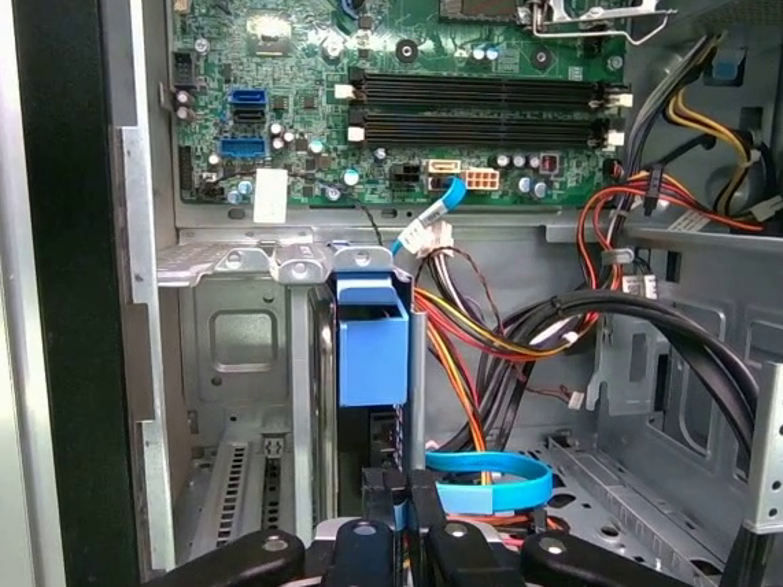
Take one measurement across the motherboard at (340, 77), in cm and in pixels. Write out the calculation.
True size ~ 24.2 cm
Endpoints: (172, 77), (621, 77)
Size in the image = 621 - 172 = 449 px
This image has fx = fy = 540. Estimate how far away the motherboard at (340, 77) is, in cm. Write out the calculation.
Distance from the camera = focal length * true size / size in the image = 540 * 24.2 / 449 = 29.1 cm
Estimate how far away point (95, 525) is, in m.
0.14
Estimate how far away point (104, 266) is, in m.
0.13
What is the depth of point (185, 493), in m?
0.26
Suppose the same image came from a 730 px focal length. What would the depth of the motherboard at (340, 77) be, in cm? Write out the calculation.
Distance from the camera = focal length * true size / size in the image = 730 * 24.2 / 449 = 39.3 cm
